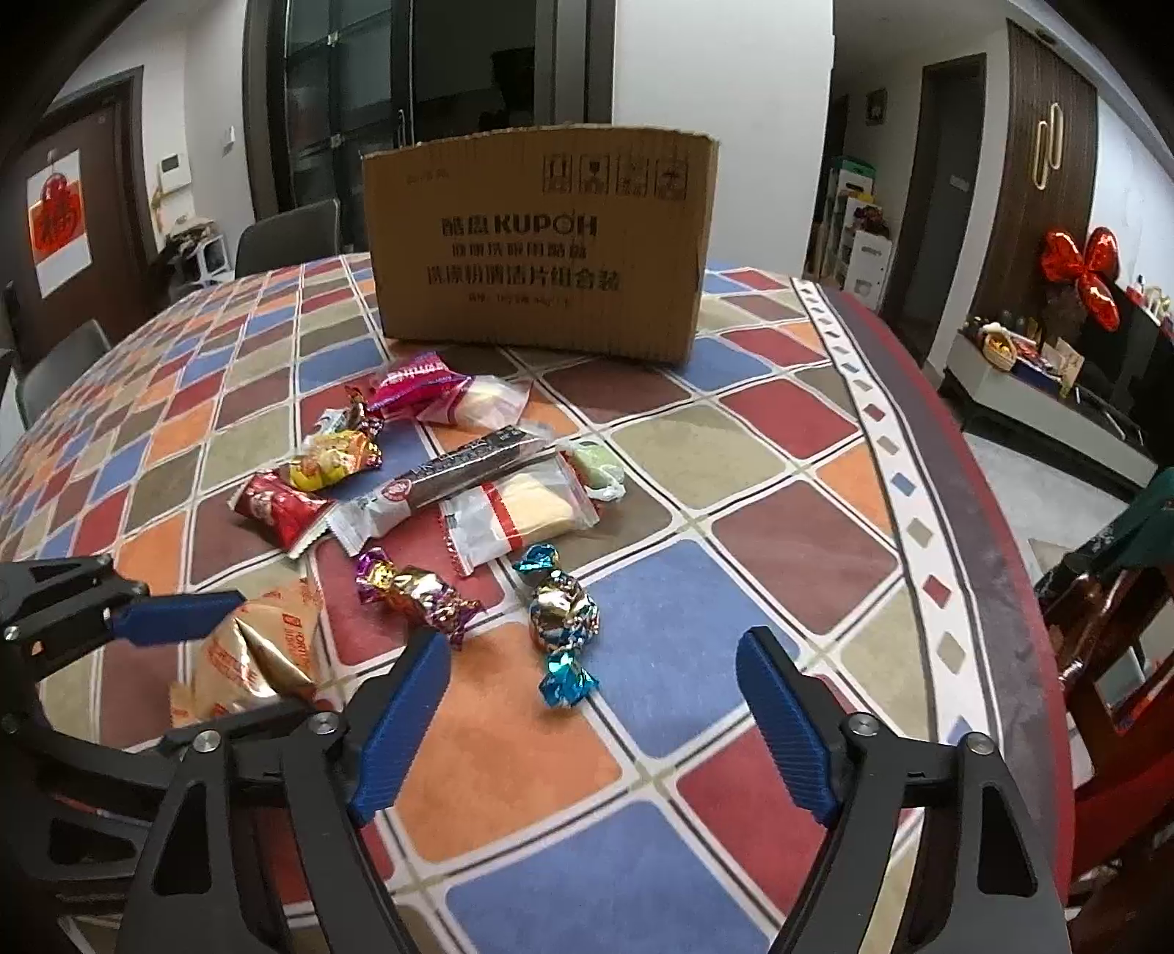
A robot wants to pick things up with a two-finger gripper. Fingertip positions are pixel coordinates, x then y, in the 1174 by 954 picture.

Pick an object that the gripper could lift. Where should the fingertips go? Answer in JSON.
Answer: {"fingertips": [[503, 636], [628, 609]]}

